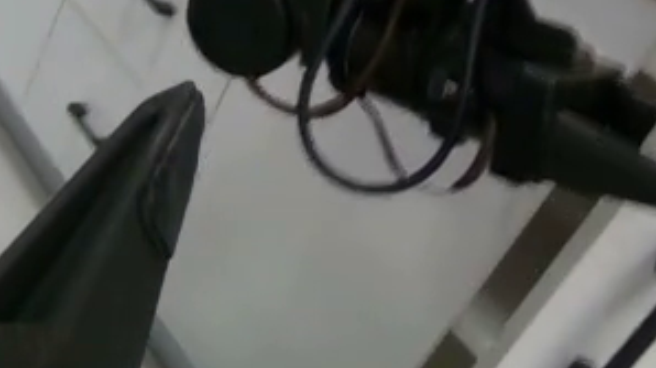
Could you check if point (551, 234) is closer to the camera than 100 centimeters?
yes
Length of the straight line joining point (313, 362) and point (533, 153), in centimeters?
About 57.9 centimeters, straight-line.
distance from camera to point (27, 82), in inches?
It's about 50.3 inches away.
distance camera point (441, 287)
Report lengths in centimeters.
Estimated at 70.1 centimeters.
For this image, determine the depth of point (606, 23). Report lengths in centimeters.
Estimated at 56.8 centimeters.
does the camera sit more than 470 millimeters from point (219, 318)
yes
